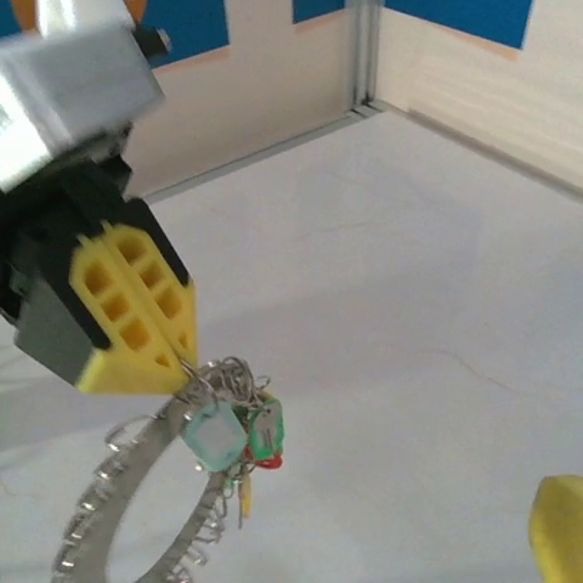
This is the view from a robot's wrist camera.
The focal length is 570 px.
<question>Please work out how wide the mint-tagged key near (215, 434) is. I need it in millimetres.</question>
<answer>Something like 21 millimetres.</answer>
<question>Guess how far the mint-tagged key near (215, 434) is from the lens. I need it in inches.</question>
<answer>Estimated at 8.6 inches.</answer>
